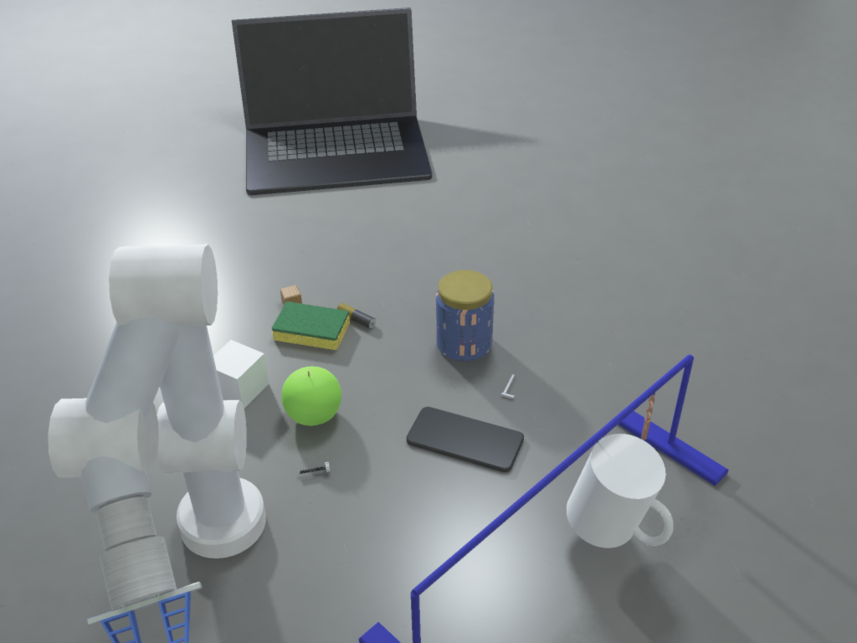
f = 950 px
Tell me if the mug @ <618, 493> is beyond 0.82 meters from the camera. (yes/no)

Yes.

Tell me if the phone @ <465, 439> is beyond 3 meters from the camera. (yes/no)

No.

Tell me if the sponge @ <310, 326> is beyond 0.9 meters from the camera. (yes/no)

Yes.

Tell me if the block @ <240, 372> is beyond 0.6 meters from the camera. (yes/no)

Yes.

